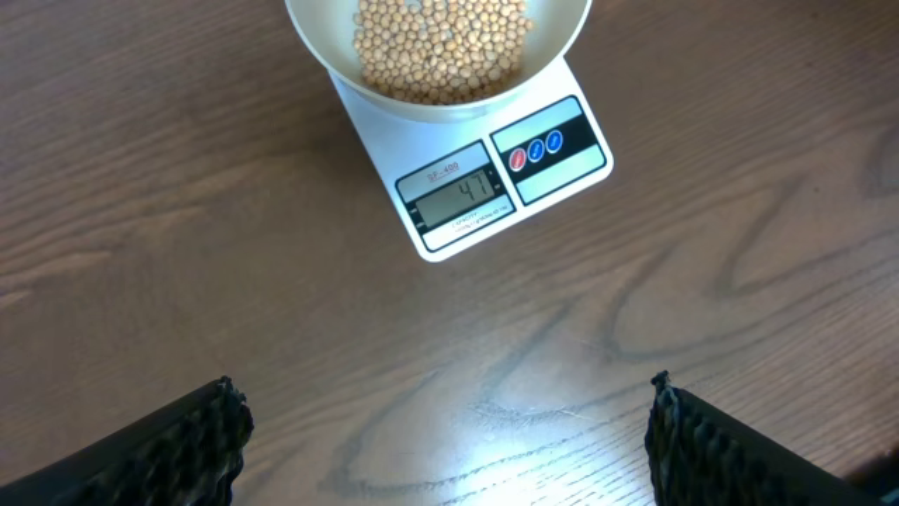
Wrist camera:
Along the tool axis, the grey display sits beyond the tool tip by 229 mm.
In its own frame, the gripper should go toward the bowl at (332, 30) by 74 mm left and 73 mm up.
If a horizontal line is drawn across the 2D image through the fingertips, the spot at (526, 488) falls below it.
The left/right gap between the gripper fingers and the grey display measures 11 mm right.
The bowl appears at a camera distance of 277 mm.
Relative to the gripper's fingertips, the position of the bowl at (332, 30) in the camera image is higher.
